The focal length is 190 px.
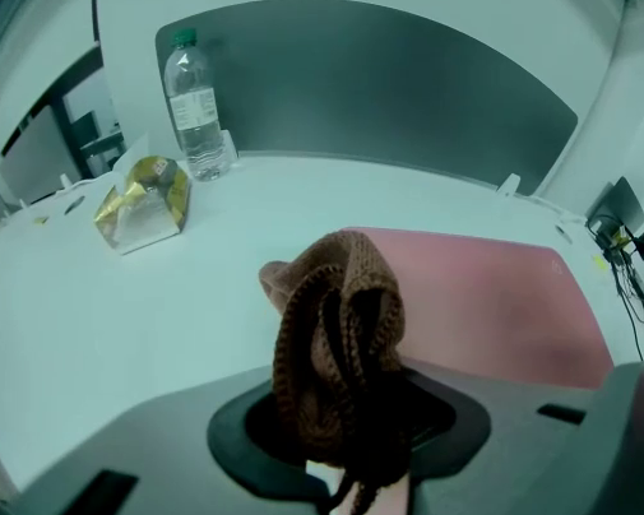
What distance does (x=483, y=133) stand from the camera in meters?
0.24

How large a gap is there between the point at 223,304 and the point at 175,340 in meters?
0.05

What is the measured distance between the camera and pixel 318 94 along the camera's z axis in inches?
9.55

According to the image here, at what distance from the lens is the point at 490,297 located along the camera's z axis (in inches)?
6.22

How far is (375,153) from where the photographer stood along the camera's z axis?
1.021 feet

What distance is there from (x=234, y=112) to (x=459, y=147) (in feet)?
1.28

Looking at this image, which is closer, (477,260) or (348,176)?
(477,260)

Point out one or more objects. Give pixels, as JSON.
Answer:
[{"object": "water bottle", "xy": [198, 102]}, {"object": "gold foil packet", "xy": [146, 202]}, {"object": "bunched brown knitted cloth", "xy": [336, 337]}]

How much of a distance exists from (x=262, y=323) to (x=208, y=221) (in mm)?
151

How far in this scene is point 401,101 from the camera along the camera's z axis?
236 mm

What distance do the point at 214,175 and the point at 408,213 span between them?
299mm

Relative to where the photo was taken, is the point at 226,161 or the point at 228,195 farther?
the point at 226,161

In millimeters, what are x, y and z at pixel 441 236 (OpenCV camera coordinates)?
(150, -28, 214)

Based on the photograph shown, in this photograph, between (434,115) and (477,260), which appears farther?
(434,115)

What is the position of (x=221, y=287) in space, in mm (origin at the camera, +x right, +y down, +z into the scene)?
(-90, 26, 164)

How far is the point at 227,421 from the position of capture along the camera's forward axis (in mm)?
49

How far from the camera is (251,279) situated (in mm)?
170

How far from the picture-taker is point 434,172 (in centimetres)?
32.5
